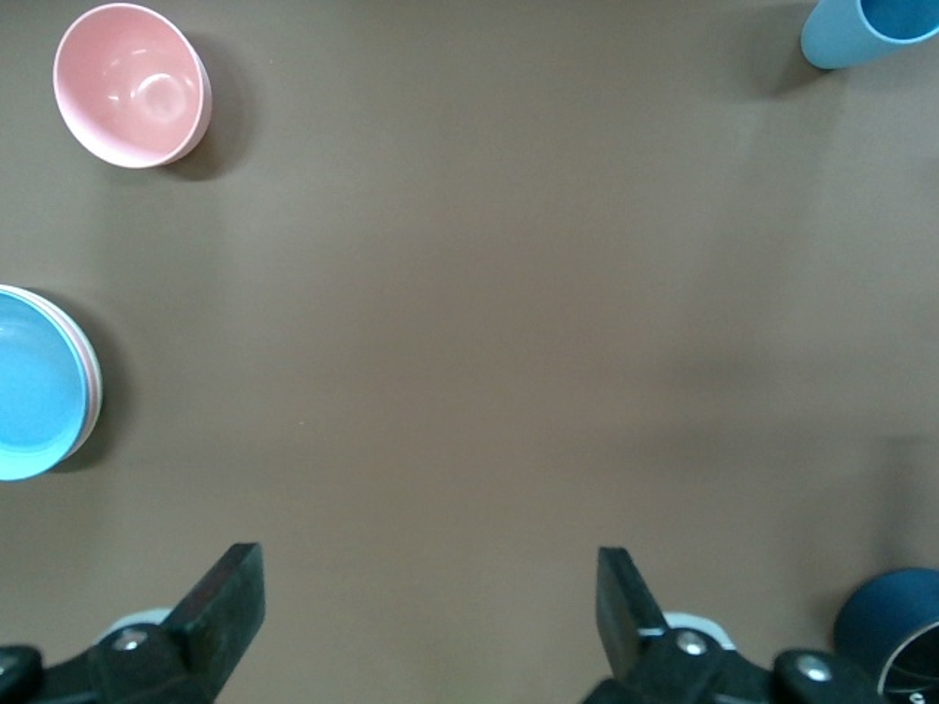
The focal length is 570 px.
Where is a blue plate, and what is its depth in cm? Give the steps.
Position in the image: (44, 377)
Endpoints: (44, 311), (44, 470)
Size in the image = 470 - 311 = 159 px
Actual size ≈ 16.5 cm
Distance from the camera = focal length × actual size / size in the image = 570 × 16.5 / 159 = 59.2 cm
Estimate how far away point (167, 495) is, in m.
0.628
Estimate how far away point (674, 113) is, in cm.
52.9
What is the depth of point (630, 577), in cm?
12.9
